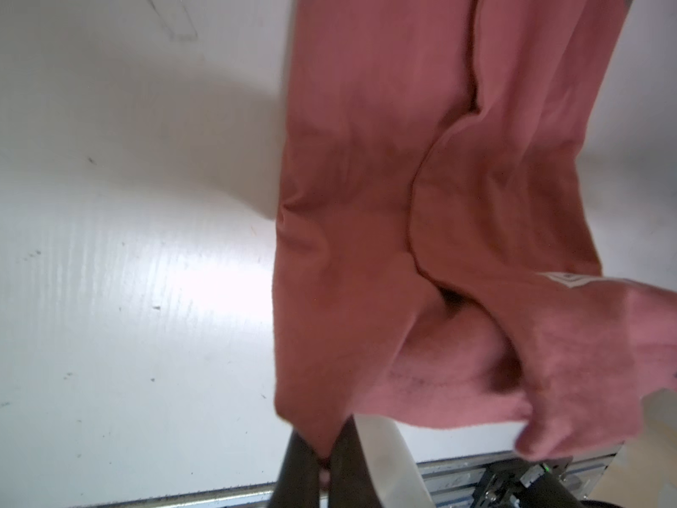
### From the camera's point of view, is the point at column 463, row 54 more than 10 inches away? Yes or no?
No

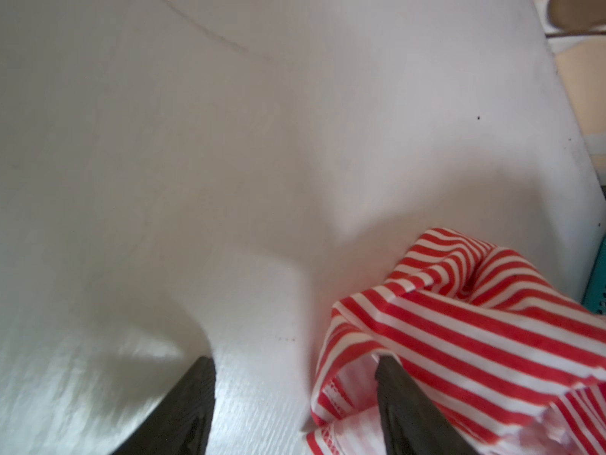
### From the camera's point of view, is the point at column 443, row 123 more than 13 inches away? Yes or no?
No

